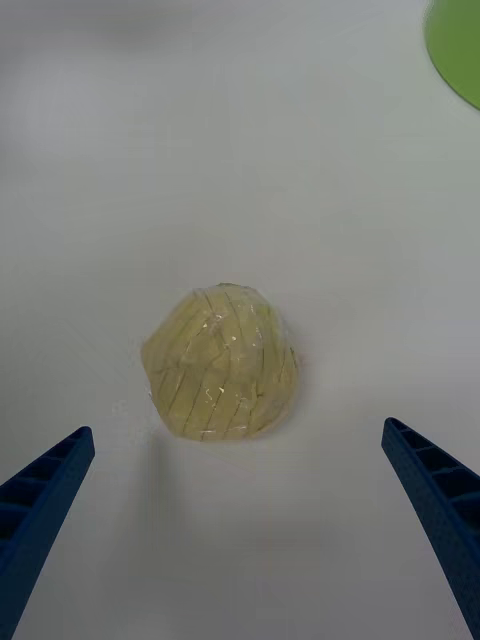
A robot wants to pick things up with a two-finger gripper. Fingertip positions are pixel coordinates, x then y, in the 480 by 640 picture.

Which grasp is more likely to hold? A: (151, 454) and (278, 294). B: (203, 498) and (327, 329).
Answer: A

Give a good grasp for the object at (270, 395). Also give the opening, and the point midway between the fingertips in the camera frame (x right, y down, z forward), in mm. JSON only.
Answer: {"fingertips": [[119, 385], [316, 352]], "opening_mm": 87, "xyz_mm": [-7, 20, 171]}

